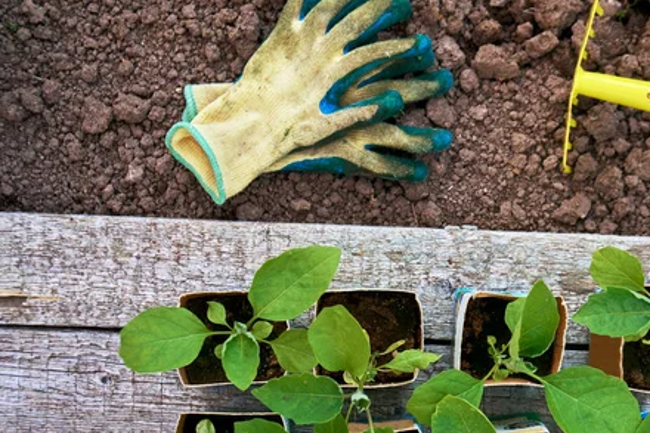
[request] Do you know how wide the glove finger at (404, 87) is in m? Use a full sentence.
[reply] The real width of the glove finger at (404, 87) is roughly 0.022 m.
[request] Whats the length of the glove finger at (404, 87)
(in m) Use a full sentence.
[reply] In the real world, the longest dimension of the glove finger at (404, 87) is about 0.101 m.
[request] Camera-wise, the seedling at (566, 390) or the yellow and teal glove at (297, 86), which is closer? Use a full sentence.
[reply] In the comparison between the seedling at (566, 390) and the yellow and teal glove at (297, 86), the closer to the camera is the seedling.
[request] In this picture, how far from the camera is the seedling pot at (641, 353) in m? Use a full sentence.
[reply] The range from the camera to the seedling pot at (641, 353) is 0.845 m.
